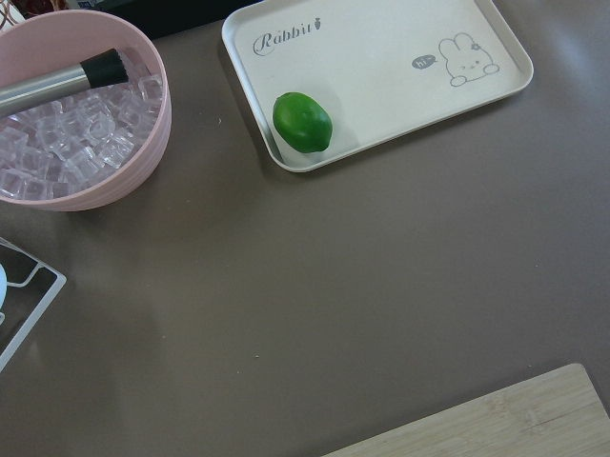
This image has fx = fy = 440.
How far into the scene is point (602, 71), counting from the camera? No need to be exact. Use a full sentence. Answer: The estimated depth of point (602, 71) from the camera is 49 cm.
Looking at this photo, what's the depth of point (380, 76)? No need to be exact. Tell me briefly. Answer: Point (380, 76) has a depth from the camera of 50 cm.
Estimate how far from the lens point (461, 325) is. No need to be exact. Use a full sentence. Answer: From the look of it, point (461, 325) is 41 cm from the camera.
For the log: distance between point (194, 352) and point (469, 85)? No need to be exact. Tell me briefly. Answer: Straight-line distance, point (194, 352) to point (469, 85): 40 cm.
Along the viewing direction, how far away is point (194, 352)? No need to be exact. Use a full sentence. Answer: From the look of it, point (194, 352) is 41 cm from the camera.
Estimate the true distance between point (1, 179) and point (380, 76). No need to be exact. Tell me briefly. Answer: Going straight from point (1, 179) to point (380, 76) covers 39 cm.
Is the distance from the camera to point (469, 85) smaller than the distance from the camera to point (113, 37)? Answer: no
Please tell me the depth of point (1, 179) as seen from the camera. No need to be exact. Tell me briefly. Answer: The z-distance from the camera to point (1, 179) is 39 cm.
